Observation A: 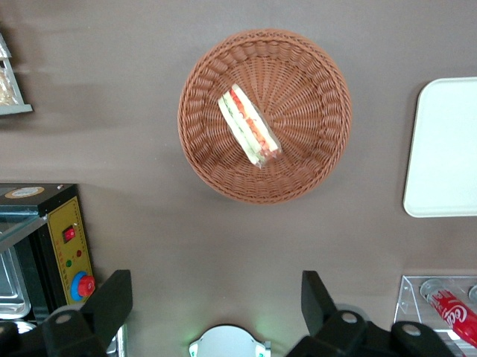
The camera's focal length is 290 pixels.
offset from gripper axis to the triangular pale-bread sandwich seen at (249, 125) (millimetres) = right: 28, then up: 92
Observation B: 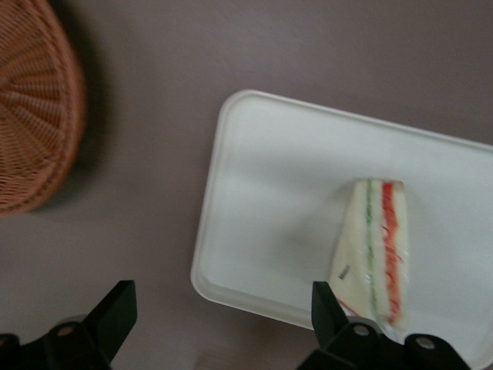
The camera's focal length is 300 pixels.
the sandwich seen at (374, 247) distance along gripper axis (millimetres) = 115
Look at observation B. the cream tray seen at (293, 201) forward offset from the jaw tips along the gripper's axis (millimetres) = 183
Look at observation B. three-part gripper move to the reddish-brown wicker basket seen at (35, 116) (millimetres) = left: 236, then up: 105, then forward: 204
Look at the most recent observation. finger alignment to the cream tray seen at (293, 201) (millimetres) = right: 64, then up: 8
